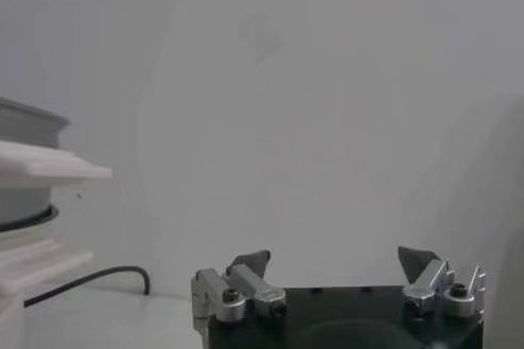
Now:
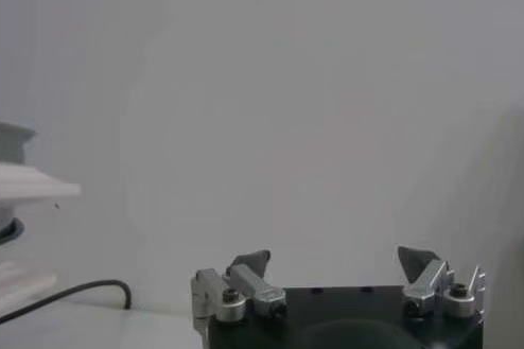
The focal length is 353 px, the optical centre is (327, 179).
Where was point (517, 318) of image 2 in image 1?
[522, 306]
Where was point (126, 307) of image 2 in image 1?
[145, 292]
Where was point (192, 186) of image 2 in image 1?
[206, 176]
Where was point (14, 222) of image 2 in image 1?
[50, 206]
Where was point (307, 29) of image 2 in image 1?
[316, 23]
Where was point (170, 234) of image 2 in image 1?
[185, 224]
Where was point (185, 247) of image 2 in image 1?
[199, 236]
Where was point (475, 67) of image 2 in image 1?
[482, 59]
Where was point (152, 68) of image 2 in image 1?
[166, 62]
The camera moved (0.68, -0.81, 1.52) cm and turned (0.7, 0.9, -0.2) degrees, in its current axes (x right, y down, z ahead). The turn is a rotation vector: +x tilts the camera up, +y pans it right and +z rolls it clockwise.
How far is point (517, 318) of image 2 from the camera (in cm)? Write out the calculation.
Same point in image 1: (522, 306)
Lens distortion: small
Without the rotation = (522, 306) rotated by (-0.7, -0.9, 0.2) degrees = (515, 310)
Parallax in y = 310 - 318 = -8 px, too small to triangulate
Estimated depth ~ 67.3 cm
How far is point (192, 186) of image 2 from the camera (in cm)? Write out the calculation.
Same point in image 1: (206, 176)
Lens distortion: small
Without the rotation = (206, 176) rotated by (-0.7, -0.9, 0.2) degrees = (200, 180)
Parallax in x = 200 - 192 = 8 px, too small to triangulate
Estimated depth ~ 54.4 cm
